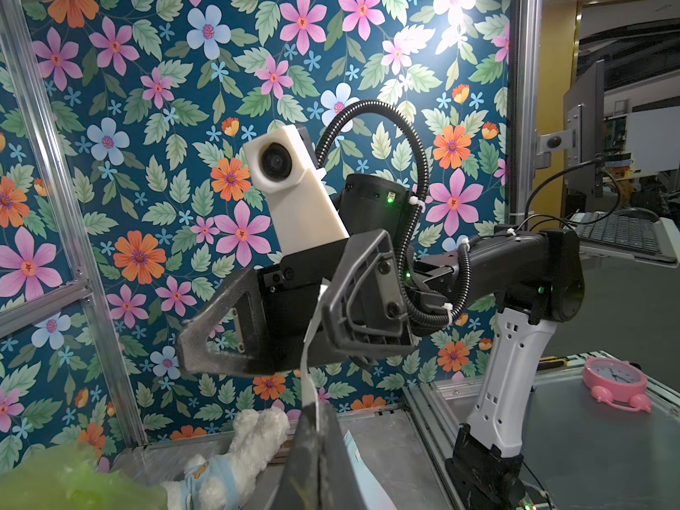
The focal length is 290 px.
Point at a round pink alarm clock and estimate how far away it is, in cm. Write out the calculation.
Location: (618, 381)
Edge pixels: (614, 407), (622, 361)
Span in pixels = sqrt((622 - 614)^2 + (407 - 361)^2) = 47 px
Real span: about 11.6 cm
Distance = focal length * real span / span in pixels = 290 * 11.6 / 47 = 71.6 cm
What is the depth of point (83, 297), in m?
0.65
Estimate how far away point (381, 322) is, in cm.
15.4
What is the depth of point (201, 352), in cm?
14.1
